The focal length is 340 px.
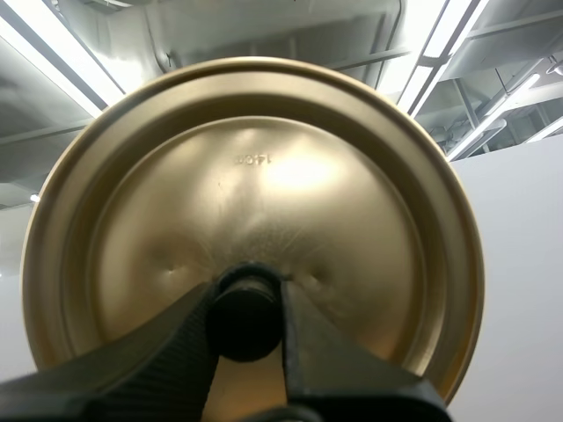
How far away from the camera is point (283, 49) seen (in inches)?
79.35

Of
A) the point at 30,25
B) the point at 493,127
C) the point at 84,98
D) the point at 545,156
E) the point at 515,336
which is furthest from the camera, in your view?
the point at 493,127

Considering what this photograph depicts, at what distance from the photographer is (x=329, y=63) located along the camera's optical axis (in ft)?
7.216

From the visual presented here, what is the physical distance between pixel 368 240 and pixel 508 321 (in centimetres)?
35.7

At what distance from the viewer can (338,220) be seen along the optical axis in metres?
0.154

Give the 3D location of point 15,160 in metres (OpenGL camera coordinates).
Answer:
(-1.815, 0.332, -2.255)

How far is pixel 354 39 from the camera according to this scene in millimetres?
2066

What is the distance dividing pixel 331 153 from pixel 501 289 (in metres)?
0.375

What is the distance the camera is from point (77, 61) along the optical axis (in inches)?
60.63

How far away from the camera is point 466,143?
4.425 meters

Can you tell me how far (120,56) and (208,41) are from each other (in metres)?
0.489

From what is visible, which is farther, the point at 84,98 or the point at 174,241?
the point at 84,98

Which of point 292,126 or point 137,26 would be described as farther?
point 137,26

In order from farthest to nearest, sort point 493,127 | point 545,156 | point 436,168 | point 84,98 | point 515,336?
1. point 493,127
2. point 84,98
3. point 545,156
4. point 515,336
5. point 436,168

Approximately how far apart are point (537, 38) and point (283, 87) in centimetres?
338.6

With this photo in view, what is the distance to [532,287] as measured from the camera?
413 millimetres

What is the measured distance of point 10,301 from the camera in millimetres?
501

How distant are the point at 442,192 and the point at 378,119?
42 mm

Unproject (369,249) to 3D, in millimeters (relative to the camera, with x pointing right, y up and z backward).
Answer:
(37, -18, -154)

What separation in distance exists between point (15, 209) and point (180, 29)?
7.886 ft

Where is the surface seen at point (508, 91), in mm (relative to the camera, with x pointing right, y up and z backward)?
(2453, 1321, -3772)

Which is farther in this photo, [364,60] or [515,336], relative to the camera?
[364,60]

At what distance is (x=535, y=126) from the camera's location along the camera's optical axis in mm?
4495
